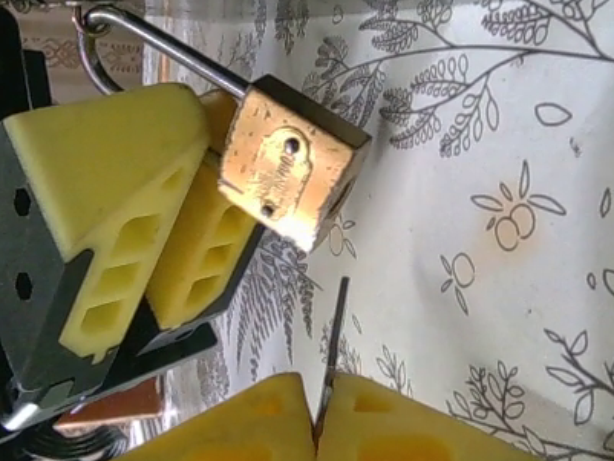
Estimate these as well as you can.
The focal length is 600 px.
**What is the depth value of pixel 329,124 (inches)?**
Close to 4.4 inches.

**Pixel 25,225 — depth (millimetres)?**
It's 121 millimetres away.

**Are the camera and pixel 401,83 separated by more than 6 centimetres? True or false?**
True.

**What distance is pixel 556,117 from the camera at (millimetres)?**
78 millimetres from the camera.

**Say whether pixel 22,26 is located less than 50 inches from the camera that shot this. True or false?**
True.

